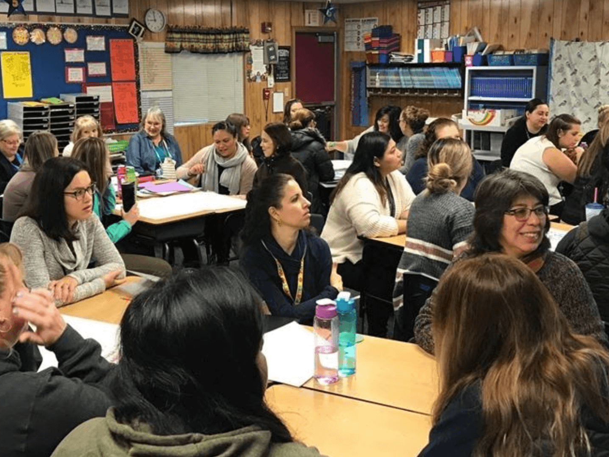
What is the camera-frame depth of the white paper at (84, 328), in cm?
270.6
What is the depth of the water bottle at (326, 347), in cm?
238.1
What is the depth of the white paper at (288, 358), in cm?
251.6
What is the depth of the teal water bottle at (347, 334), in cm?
243.2
